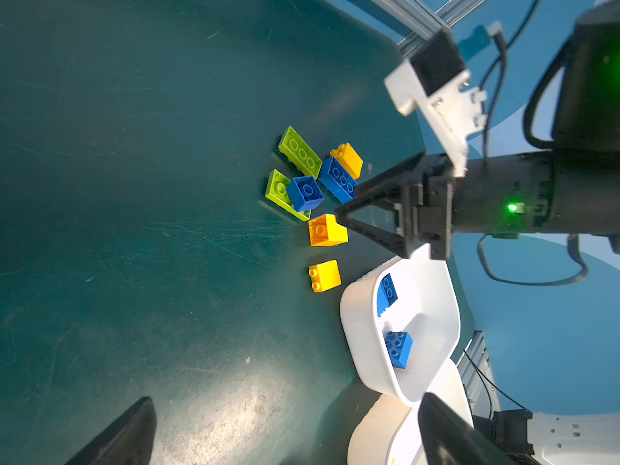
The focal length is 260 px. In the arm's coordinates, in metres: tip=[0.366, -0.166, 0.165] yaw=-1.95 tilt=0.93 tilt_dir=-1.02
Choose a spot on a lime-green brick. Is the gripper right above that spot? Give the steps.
Lime-green brick: at (293, 146)
Spot straight below the gripper: (165, 358)
Offset right in the image: about 0.125 m
Offset up in the image: about 0.224 m
Image right, in the arm's axes = (cos(yaw), sin(yaw)) = (cos(-1.95), sin(-1.95)) = (-0.370, -0.929)
Image up, in the arm's axes = (-sin(yaw), cos(yaw)) = (0.929, -0.370)
Move = offset right * image right + offset up * image up = 0.125 * (-0.370, -0.929) + 0.224 * (0.929, -0.370) = (0.162, -0.199) m
New position = tip + move = (0.366, -0.166) + (0.162, -0.199) = (0.528, -0.365) m
Distance to move = sqrt(0.162^2 + (-0.199)^2) = 0.257 m
Lined up (within 0.02 m)? 0.257 >= 0.02, so no
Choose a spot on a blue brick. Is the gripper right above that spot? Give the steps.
Blue brick: at (303, 189)
Spot straight below the gripper: (165, 358)
Offset right in the image: about 0.128 m
Offset up in the image: about 0.164 m
Image right, in the arm's axes = (cos(yaw), sin(yaw)) = (cos(-1.95), sin(-1.95)) = (-0.370, -0.929)
Image up, in the arm's axes = (-sin(yaw), cos(yaw)) = (0.929, -0.370)
Move = offset right * image right + offset up * image up = 0.128 * (-0.370, -0.929) + 0.164 * (0.929, -0.370) = (0.105, -0.180) m
New position = tip + move = (0.366, -0.166) + (0.105, -0.180) = (0.471, -0.346) m
Distance to move = sqrt(0.105^2 + (-0.180)^2) = 0.208 m
Lined up (within 0.02 m)? 0.208 >= 0.02, so no
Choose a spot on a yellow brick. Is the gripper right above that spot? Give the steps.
Yellow brick: at (344, 154)
Spot straight below the gripper: (165, 358)
Offset right in the image: about 0.202 m
Offset up in the image: about 0.234 m
Image right, in the arm's axes = (cos(yaw), sin(yaw)) = (cos(-1.95), sin(-1.95)) = (-0.370, -0.929)
Image up, in the arm's axes = (-sin(yaw), cos(yaw)) = (0.929, -0.370)
Move = offset right * image right + offset up * image up = 0.202 * (-0.370, -0.929) + 0.234 * (0.929, -0.370) = (0.143, -0.274) m
New position = tip + move = (0.366, -0.166) + (0.143, -0.274) = (0.509, -0.440) m
Distance to move = sqrt(0.143^2 + (-0.274)^2) = 0.309 m
Lined up (within 0.02 m)? 0.309 >= 0.02, so no
